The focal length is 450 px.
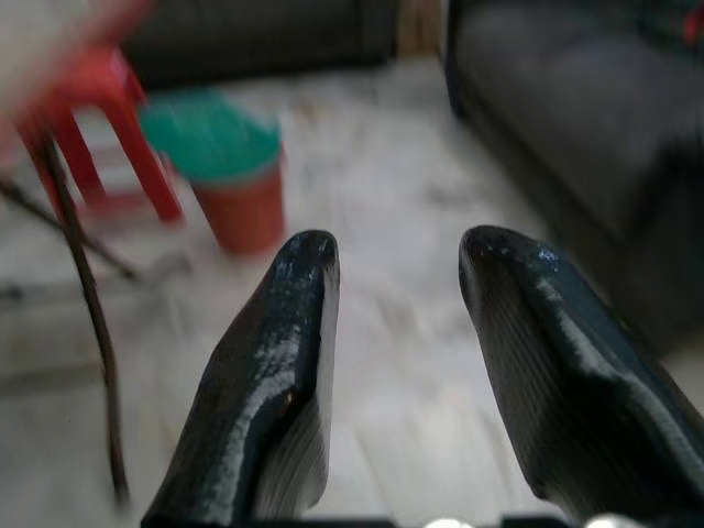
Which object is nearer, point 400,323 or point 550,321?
point 550,321

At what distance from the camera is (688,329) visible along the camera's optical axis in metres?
0.82

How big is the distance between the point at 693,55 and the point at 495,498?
98.4 centimetres

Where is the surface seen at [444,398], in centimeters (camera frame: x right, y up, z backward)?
(19.8, -28.5, -90.6)

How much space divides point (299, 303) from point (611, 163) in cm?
96.8

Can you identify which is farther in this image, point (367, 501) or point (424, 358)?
point (424, 358)

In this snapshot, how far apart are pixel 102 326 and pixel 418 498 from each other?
641 millimetres

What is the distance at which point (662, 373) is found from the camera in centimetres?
6.2

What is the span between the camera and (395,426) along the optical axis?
87.5 cm

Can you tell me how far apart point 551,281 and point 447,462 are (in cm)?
85.9

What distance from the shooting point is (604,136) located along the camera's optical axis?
873 mm

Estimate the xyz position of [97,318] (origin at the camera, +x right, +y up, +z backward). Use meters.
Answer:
(-0.442, -0.106, -0.791)

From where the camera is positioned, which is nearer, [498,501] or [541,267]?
[541,267]

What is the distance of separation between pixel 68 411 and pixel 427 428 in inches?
28.56

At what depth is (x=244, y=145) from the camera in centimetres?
104.9

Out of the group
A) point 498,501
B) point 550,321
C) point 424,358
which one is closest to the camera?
point 550,321

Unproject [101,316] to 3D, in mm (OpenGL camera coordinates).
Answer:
(-439, -103, -801)

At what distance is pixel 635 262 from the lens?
2.858 feet

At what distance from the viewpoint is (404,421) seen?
34.62 inches

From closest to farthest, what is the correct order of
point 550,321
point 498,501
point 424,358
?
point 550,321, point 498,501, point 424,358

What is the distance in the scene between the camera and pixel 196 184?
1049 millimetres

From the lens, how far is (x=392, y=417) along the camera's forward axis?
2.910ft
